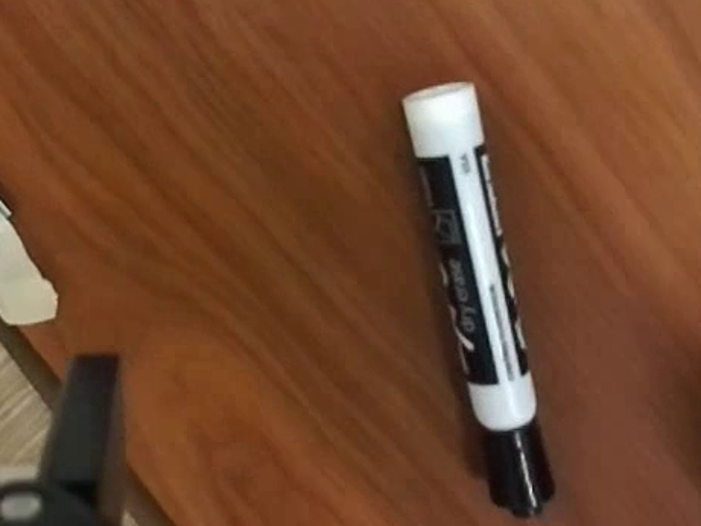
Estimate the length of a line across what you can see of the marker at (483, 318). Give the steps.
Actual size ≈ 12.2 cm
Edge pixels: (437, 87), (523, 515)
Size in pixels = √((523 - 437)² + (515 - 87)²) = 437 px
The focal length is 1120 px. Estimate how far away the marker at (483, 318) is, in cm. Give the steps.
Distance = focal length × actual size / size in pixels = 1120 × 12.2 / 437 = 31.3 cm
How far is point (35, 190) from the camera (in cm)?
33.5
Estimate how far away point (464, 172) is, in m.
0.287
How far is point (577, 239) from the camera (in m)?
0.304
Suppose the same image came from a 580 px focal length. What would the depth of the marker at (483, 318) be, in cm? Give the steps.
Distance = focal length × actual size / size in pixels = 580 × 12.2 / 437 = 16.2 cm
